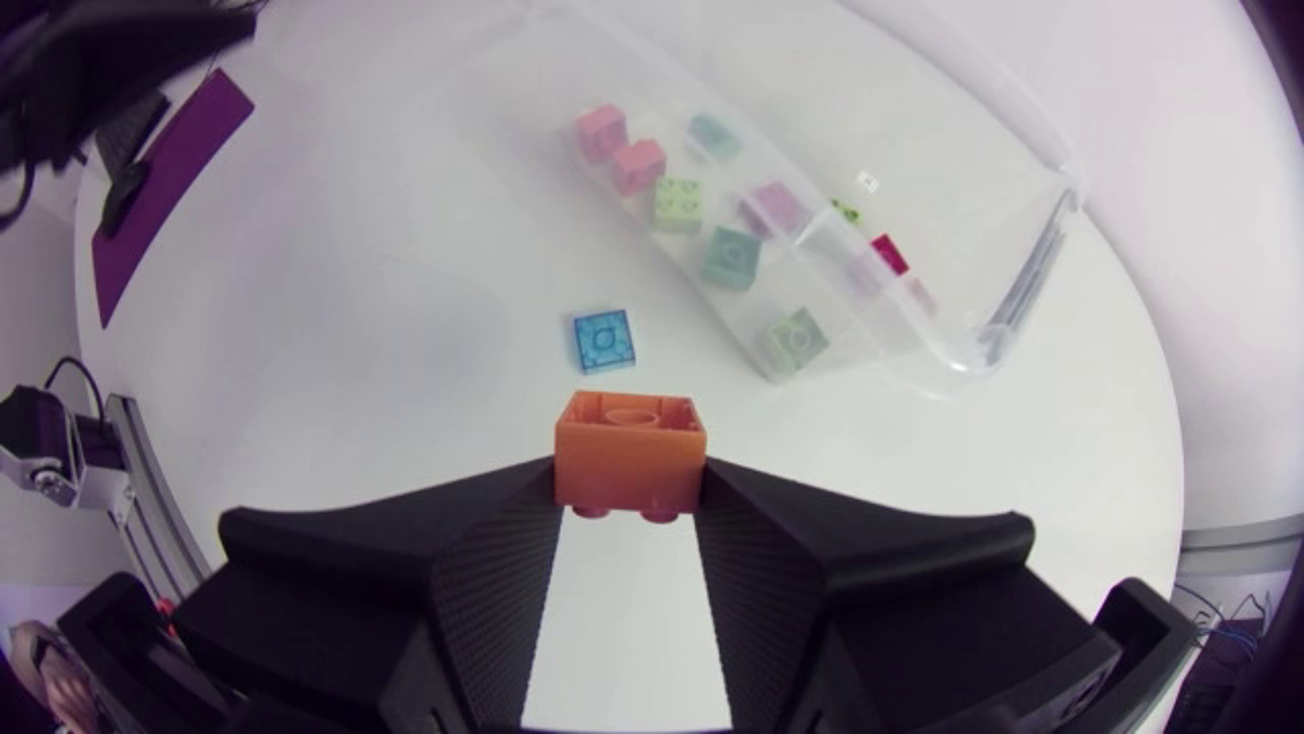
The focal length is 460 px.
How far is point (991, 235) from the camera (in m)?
0.324
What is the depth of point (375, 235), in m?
0.307
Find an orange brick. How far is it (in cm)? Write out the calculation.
Pixel: (630, 441)
Edge pixels: (555, 451), (704, 461)
Size in the image = sqrt((704 - 555)**2 + (461 - 451)**2) = 149 px
Physical size ~ 2.9 cm
Distance from the camera = focal length * physical size / size in the image = 460 * 2.9 / 149 = 9.0 cm
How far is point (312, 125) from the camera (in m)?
0.342
